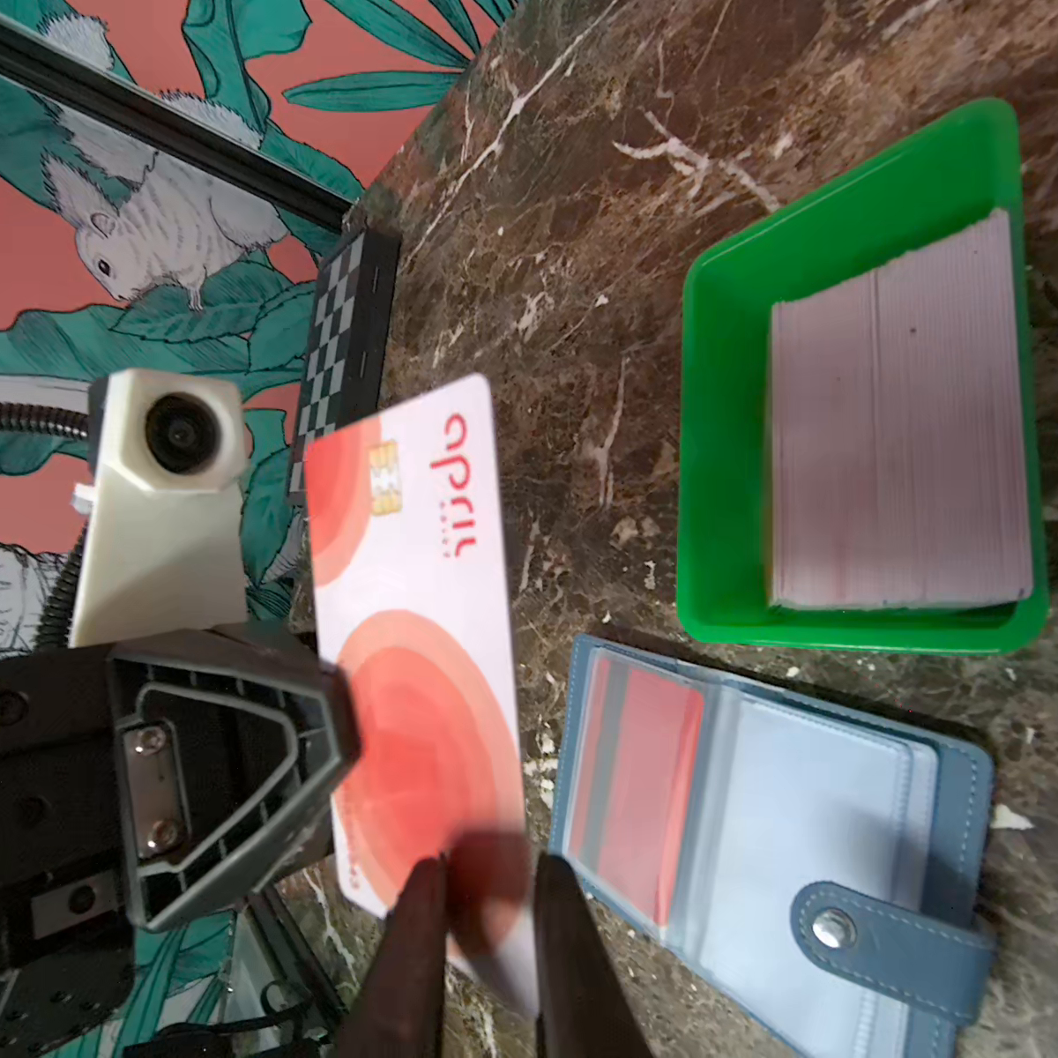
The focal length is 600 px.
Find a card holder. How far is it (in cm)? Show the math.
Position in the image: (752, 806)
Opposite edges: (556, 807), (971, 921)
Size in the image = sqrt((971 - 556)**2 + (921 - 807)**2) = 430 px
True size ~ 15.7 cm
Depth = focal length * true size / size in the image = 600 * 15.7 / 430 = 21.9 cm
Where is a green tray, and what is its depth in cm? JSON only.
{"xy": [935, 185], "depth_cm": 16.5}
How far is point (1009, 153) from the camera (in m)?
0.145
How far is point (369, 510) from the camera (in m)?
0.104
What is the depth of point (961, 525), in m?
0.139
